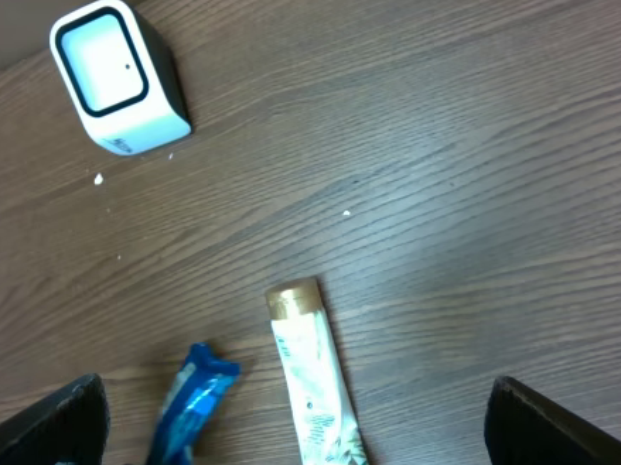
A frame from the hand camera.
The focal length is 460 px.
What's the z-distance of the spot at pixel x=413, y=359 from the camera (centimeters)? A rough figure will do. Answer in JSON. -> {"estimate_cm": 41}
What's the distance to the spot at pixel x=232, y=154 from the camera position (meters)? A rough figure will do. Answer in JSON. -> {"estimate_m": 0.46}
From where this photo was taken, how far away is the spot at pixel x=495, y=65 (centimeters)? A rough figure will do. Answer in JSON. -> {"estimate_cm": 41}
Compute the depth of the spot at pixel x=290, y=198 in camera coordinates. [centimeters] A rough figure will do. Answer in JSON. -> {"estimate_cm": 45}
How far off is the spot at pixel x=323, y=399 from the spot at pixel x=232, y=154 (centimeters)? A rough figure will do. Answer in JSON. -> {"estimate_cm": 25}
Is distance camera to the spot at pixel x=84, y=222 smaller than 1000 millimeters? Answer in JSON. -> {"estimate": true}
